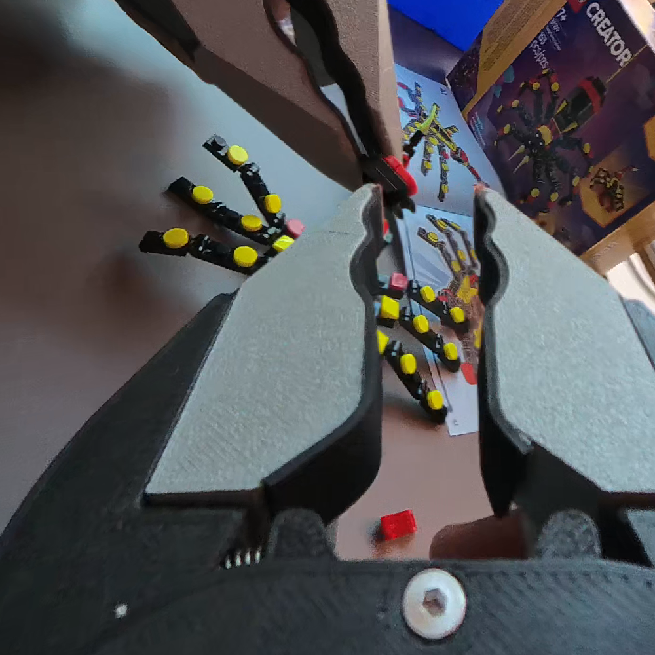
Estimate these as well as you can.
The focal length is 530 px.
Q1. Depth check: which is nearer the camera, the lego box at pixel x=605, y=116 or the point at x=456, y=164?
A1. The lego box at pixel x=605, y=116, it seems.

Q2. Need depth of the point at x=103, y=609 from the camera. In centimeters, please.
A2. It's about 6.3 cm away.

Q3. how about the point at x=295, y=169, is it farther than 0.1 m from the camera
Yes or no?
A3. yes

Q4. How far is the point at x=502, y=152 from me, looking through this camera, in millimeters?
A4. It's roughly 335 mm from the lens.

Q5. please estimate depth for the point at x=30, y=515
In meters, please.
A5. Roughly 0.074 m from the viewpoint.

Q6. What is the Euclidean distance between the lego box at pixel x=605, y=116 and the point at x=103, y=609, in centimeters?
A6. About 30.1 cm, straight-line.

